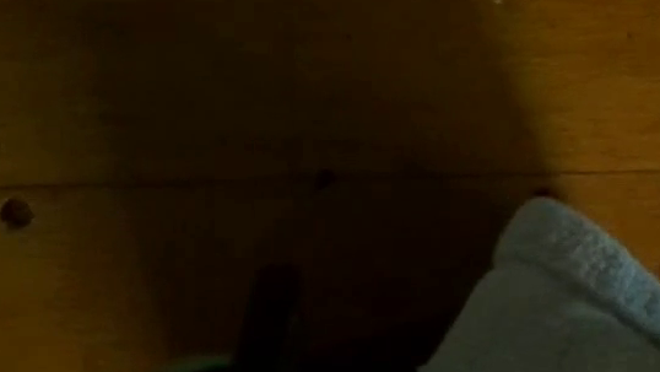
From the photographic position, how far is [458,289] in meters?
0.282

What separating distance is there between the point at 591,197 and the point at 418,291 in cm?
6.3

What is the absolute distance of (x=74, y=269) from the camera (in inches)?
10.50

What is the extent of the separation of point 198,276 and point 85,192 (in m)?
0.041

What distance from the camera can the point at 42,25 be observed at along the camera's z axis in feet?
0.845

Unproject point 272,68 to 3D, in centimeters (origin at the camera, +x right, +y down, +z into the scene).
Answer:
(-1.7, -3.5, 26.7)

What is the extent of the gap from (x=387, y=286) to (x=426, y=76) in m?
0.066

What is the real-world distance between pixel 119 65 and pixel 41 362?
90 millimetres

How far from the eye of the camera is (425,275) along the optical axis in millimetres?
280

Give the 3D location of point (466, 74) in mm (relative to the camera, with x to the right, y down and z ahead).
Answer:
(42, -34, 274)

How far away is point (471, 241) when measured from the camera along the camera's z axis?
281mm

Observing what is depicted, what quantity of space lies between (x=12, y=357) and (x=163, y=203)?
0.062m

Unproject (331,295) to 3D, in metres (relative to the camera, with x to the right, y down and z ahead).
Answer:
(0.001, 0.034, 0.277)

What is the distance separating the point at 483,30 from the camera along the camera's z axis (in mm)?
273

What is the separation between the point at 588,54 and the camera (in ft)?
0.911

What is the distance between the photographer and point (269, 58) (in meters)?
0.266

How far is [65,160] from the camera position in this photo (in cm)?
26.3
